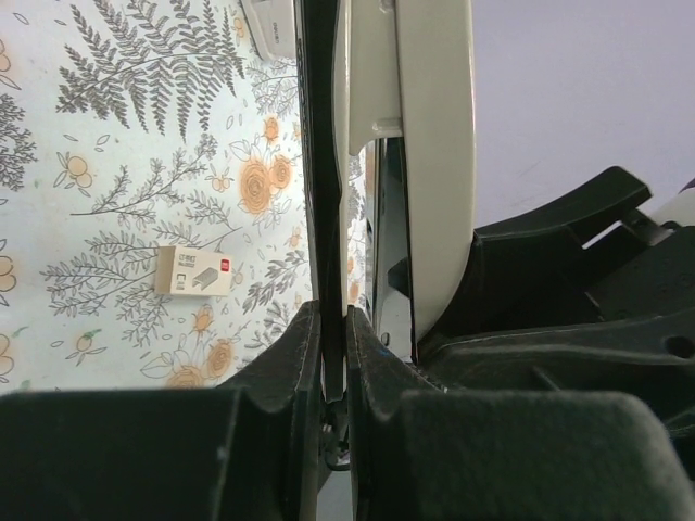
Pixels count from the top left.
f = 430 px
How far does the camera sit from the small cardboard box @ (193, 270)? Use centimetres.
27.6 cm

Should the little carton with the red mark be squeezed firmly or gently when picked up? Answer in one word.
Gently

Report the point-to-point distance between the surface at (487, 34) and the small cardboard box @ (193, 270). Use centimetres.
56.5 cm

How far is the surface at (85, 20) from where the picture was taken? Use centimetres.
21.6 cm

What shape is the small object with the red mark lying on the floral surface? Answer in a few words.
A rectangular block

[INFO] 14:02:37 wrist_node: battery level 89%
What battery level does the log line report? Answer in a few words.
89%

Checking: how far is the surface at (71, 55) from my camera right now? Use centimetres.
21.1 cm

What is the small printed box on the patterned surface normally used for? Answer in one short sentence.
It is used to hold and store small items.

